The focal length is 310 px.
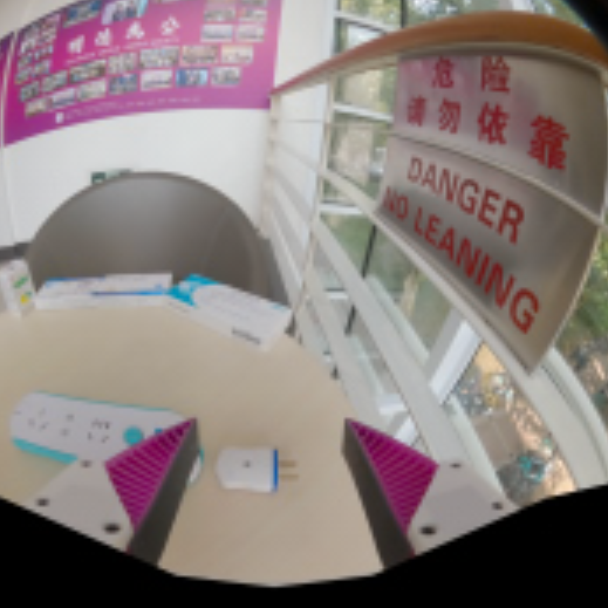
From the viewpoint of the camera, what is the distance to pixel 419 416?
1.283 feet

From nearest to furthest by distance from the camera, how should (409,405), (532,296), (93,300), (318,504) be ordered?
1. (318,504)
2. (532,296)
3. (93,300)
4. (409,405)

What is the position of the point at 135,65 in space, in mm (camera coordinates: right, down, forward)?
(-1057, -1606, 1305)

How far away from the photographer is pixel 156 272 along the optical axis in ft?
3.06

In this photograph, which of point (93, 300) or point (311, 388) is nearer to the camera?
point (311, 388)

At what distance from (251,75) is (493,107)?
6.364 ft

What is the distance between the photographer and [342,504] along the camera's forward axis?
8.33 inches

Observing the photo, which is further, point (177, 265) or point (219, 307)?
point (177, 265)

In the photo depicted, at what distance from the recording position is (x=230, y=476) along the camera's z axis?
0.21m

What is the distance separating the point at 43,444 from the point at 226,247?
841 millimetres

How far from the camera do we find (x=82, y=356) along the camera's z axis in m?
0.28

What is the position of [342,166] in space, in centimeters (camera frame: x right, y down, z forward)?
(33.3, -111.1, 232.0)

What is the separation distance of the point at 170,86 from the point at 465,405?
8.887ft

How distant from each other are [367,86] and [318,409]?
2.40 m

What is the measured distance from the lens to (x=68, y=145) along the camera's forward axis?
148.1cm

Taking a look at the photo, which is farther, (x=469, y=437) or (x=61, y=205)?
(x=469, y=437)

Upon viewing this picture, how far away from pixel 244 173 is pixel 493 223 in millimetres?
1993

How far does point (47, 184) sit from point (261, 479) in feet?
8.45

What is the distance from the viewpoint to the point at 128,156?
169.4 cm

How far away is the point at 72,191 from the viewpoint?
66.63 inches

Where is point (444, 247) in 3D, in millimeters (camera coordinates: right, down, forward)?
(183, -72, 363)

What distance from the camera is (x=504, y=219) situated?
0.26m

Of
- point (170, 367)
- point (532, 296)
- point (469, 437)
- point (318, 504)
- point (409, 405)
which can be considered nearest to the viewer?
point (318, 504)
